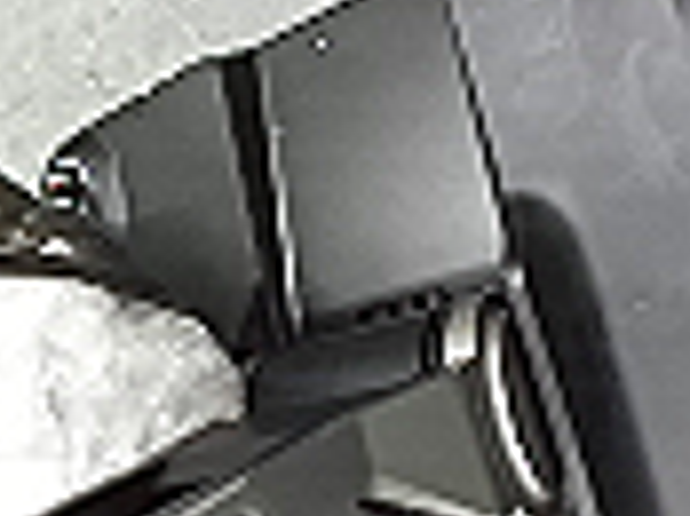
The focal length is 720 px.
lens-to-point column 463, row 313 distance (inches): 14.5
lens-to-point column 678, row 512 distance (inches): 14.7
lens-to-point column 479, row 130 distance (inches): 18.4
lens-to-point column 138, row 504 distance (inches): 9.5
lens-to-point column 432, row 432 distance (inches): 12.7
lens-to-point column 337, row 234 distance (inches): 21.4
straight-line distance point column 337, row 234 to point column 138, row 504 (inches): 12.7
